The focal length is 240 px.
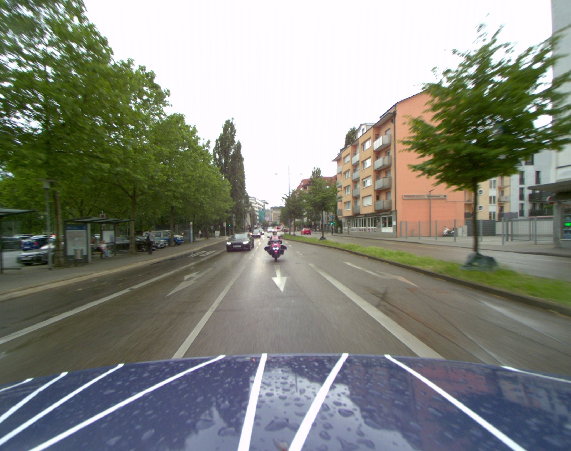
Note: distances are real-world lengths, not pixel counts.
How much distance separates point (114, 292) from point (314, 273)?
6633 mm

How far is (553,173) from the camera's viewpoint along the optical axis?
54.0 feet

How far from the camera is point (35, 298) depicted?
254 inches

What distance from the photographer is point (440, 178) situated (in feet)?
24.9

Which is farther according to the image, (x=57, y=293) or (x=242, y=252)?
(x=242, y=252)

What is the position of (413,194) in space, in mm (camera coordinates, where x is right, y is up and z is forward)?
(16404, 3956, 32891)

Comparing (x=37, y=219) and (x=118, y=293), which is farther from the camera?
(x=37, y=219)

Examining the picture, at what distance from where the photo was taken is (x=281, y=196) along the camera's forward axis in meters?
34.0

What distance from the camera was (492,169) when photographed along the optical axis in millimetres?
6814

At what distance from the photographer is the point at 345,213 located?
47.1 meters

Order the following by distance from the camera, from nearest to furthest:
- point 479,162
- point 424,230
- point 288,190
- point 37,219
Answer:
point 479,162
point 424,230
point 288,190
point 37,219

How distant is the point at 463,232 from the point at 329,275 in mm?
33093

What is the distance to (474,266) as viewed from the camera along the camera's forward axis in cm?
717

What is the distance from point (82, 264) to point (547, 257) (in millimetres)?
25888

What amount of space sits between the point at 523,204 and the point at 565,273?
50.5 meters

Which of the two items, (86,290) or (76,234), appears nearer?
(86,290)

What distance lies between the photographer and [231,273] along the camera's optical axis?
9.63 m

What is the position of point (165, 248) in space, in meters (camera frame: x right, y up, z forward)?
(-12.64, -2.42, 23.85)

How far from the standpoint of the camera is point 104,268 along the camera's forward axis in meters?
11.3

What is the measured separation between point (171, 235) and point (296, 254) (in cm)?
1882

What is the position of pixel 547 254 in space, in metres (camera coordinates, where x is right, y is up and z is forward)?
(14.53, -1.68, 14.72)

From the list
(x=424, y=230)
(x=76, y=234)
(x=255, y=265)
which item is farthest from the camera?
(x=424, y=230)

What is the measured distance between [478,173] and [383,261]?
492 cm
